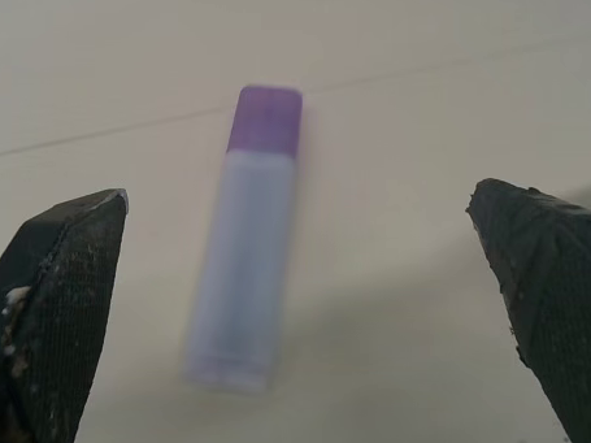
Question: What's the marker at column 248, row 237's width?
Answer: 2.9 cm or so.

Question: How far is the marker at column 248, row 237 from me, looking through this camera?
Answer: Roughly 18.5 cm.

